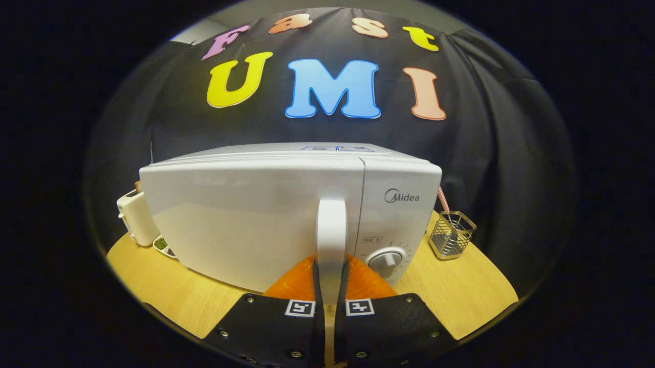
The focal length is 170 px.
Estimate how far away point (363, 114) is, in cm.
51.7
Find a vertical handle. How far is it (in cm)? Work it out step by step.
Location: (330, 216)
Edge pixels: (317, 251), (345, 252)
Size in pixels = √((345 − 317)² + (252 − 251)²) = 28 px
Real size ≈ 1.9 cm
Distance from the camera = focal length × real size ÷ size in pixels = 170 × 1.9 ÷ 28 = 11.5 cm
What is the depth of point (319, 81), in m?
0.47
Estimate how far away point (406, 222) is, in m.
0.13
